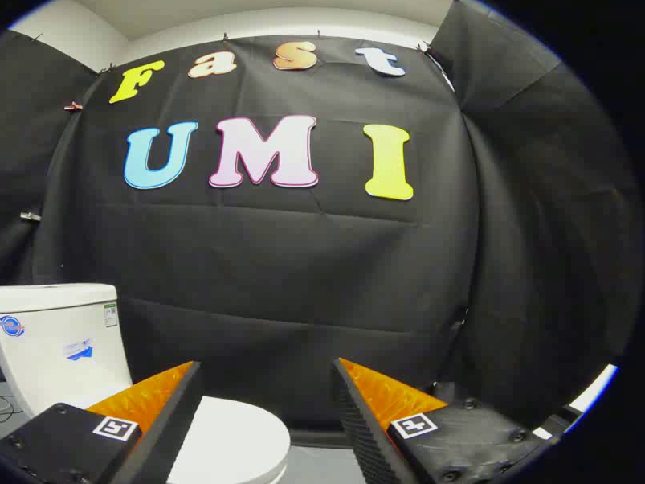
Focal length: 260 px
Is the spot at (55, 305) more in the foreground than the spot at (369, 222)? Yes.
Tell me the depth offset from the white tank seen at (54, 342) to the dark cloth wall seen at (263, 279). 0.481 m.
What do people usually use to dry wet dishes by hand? A dish towel.
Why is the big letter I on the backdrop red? It's yellow, not red.
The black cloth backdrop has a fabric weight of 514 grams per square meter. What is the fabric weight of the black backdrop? The black backdrop has a fabric weight of 514 grams per square meter.
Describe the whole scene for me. A two-fingered gripper with orange inner parts and square black-and-white markers points toward a black cloth backdrop. Colorful letters on the cloth spell "Fast UMI". A white toilet stands at the lower left, partly hidden by the gripper.
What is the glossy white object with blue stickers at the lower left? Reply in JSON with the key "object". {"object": "toilet"}
